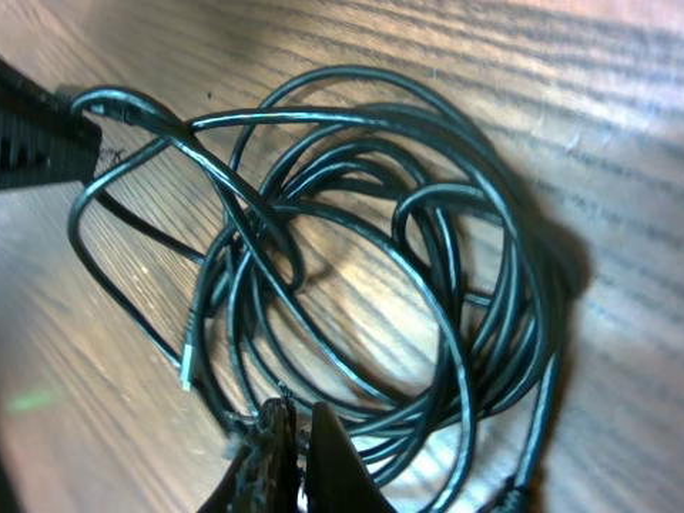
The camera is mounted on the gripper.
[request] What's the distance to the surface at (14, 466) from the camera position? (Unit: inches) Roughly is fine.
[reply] Depth: 15in.
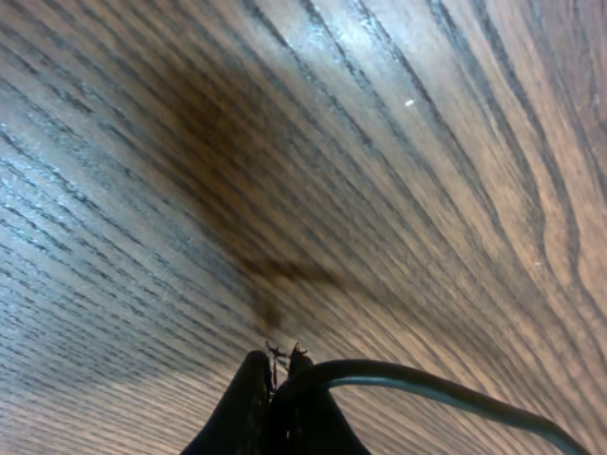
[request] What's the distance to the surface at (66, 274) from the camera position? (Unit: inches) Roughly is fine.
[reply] Depth: 3in.
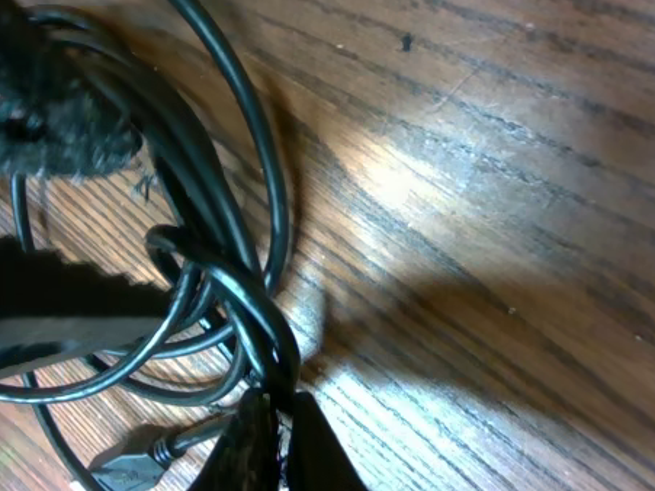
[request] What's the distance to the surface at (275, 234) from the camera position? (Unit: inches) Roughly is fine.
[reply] Depth: 4in.
